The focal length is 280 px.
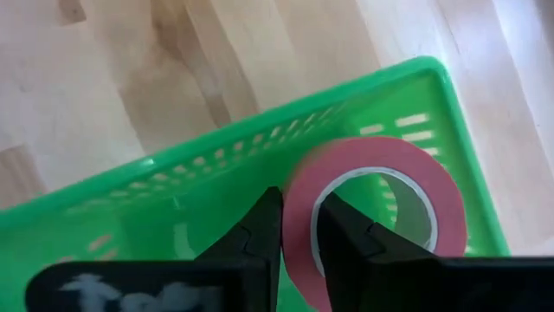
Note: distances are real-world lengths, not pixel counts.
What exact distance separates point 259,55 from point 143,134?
6.9cm

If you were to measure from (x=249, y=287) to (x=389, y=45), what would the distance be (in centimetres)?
16.0

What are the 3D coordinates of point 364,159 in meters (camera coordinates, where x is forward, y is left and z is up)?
(0.092, -0.029, -0.001)

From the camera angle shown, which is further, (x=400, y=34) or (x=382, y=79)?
(x=400, y=34)

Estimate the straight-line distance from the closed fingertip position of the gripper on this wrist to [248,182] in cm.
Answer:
3.8

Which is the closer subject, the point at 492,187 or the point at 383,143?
the point at 383,143

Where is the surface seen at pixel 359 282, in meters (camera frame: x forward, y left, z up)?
(0.066, -0.020, -0.030)

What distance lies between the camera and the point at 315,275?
0.09 meters

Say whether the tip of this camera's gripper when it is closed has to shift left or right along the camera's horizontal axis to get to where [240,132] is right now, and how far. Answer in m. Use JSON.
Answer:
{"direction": "left", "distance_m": 0.021}

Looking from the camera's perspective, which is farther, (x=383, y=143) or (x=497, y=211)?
(x=497, y=211)

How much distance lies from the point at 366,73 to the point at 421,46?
0.129 feet

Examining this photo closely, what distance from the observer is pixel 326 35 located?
0.496 ft

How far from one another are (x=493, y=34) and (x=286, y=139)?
0.15 m

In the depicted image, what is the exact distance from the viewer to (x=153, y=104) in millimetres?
134

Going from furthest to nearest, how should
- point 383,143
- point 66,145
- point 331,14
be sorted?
point 331,14, point 66,145, point 383,143

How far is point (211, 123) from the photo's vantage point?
13.9 centimetres

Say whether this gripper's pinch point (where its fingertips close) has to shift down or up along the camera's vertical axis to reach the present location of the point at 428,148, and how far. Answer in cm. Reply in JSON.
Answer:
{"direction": "up", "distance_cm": 2.1}

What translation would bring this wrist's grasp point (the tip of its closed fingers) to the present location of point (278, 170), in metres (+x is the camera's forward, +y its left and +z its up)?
(0.032, 0.009, 0.011)

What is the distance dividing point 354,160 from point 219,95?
0.08 meters

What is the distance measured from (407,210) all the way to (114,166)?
12.7 cm

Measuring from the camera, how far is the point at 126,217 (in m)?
0.13

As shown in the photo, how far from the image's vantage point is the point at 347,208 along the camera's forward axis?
8.9 cm

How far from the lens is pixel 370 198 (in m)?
0.14

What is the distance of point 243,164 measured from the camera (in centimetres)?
13.8

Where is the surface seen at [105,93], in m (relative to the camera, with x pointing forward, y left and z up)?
(0.130, 0.079, 0.029)

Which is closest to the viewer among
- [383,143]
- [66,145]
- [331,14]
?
[383,143]

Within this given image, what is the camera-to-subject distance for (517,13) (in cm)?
17.5
